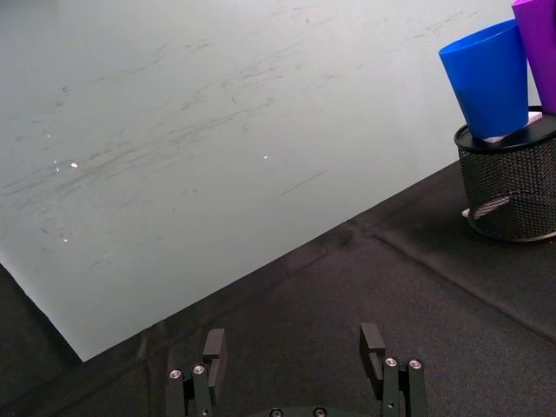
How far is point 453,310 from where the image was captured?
27.5cm

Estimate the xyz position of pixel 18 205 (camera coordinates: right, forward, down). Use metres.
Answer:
(-0.447, 0.580, 0.004)

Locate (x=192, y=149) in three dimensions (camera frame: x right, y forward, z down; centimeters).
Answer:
(-16.5, 65.1, -10.2)

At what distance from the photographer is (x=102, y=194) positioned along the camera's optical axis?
61.9 cm

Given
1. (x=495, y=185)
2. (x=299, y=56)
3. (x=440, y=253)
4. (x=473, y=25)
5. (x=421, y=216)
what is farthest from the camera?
(x=473, y=25)

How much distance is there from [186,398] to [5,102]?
61.0cm

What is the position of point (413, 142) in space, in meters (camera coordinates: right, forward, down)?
(0.323, 0.820, -0.145)

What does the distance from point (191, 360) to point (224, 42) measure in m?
0.528

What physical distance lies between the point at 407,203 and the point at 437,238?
0.085 m

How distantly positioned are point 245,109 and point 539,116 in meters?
0.485

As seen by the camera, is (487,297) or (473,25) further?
(473,25)

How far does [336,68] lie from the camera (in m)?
0.701

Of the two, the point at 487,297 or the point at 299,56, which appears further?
the point at 299,56

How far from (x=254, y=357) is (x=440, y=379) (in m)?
0.155

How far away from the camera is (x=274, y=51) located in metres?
0.650

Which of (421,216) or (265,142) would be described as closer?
(421,216)

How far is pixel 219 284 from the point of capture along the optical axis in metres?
0.750

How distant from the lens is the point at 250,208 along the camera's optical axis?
0.724 m

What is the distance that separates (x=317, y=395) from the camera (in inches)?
10.01

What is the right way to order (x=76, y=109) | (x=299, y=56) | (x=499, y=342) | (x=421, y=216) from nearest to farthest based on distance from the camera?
(x=499, y=342) → (x=421, y=216) → (x=76, y=109) → (x=299, y=56)

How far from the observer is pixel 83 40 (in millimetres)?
546

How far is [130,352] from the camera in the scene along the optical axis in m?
0.380

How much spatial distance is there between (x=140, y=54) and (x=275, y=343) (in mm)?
519
